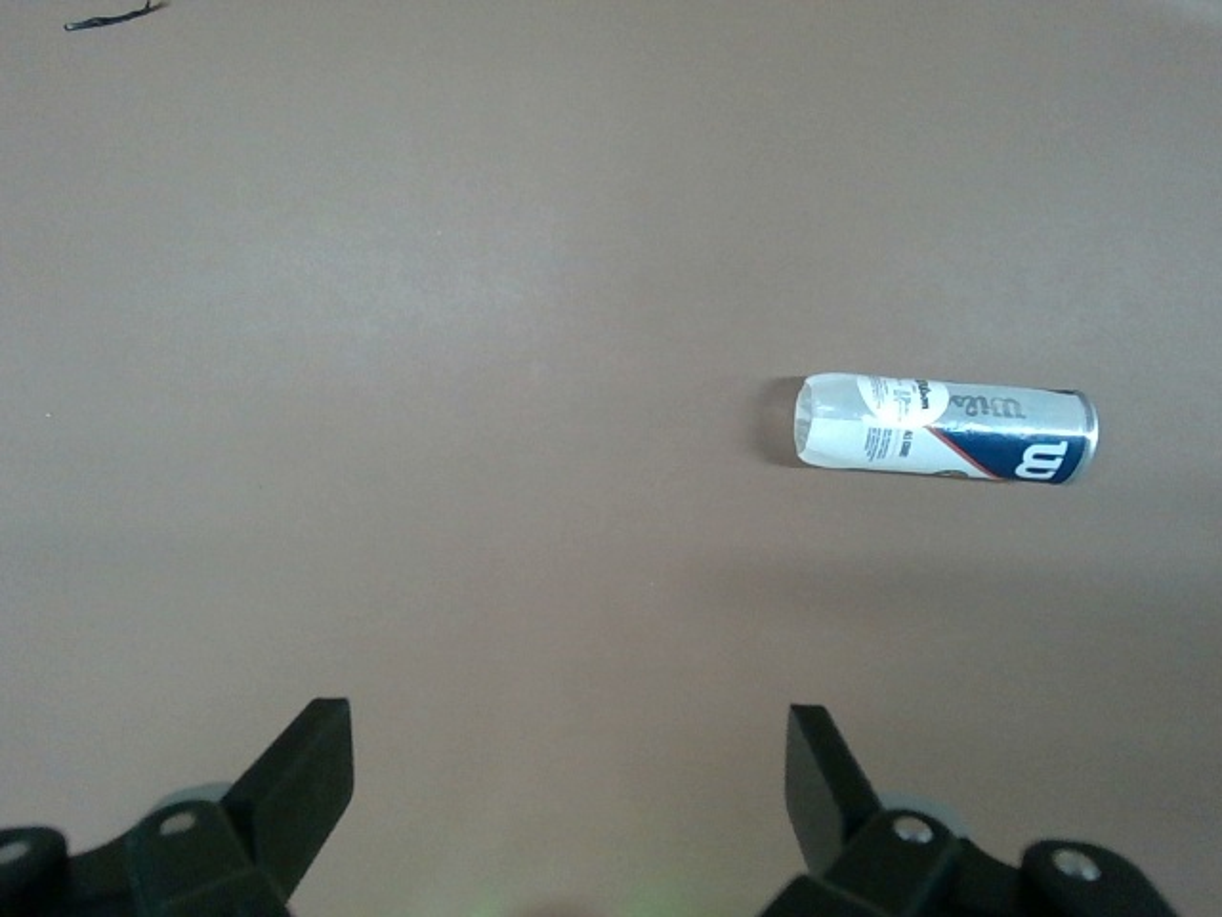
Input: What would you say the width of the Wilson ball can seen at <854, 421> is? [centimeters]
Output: 7.1
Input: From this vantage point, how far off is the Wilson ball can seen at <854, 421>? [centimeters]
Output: 55.7
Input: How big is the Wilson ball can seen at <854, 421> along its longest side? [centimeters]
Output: 22.6
